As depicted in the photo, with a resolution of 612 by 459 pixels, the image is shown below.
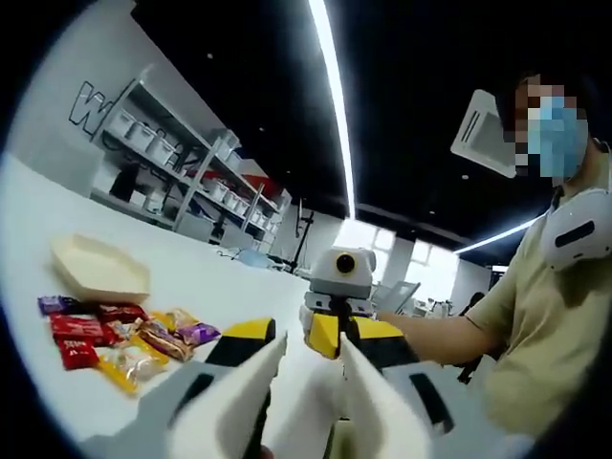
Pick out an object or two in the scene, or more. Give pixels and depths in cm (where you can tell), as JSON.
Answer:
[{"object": "forearm", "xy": [449, 336]}, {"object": "cream hexagonal container", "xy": [95, 268]}, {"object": "white table", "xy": [210, 287], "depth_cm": 48.7}]

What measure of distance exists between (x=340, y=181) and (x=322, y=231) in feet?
6.261

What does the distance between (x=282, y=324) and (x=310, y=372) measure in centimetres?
19.7

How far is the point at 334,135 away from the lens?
9.220 feet

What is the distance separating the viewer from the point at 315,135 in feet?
9.724

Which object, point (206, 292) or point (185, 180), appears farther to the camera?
point (185, 180)

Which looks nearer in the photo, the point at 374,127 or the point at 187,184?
the point at 187,184

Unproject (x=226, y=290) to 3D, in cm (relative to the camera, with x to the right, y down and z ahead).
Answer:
(-24.1, 17.3, 52.8)

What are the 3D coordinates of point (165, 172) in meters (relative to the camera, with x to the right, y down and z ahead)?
(-1.653, -0.662, 1.821)

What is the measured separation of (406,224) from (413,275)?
145.2cm

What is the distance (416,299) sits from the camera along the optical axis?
13.576 feet

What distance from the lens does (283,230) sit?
5.195 metres

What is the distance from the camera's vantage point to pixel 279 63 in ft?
5.757

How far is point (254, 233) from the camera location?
4292 millimetres

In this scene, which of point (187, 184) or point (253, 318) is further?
point (187, 184)

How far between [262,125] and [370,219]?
12.096 ft

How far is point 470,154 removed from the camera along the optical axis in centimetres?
155.0

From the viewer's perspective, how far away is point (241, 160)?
9.809 feet
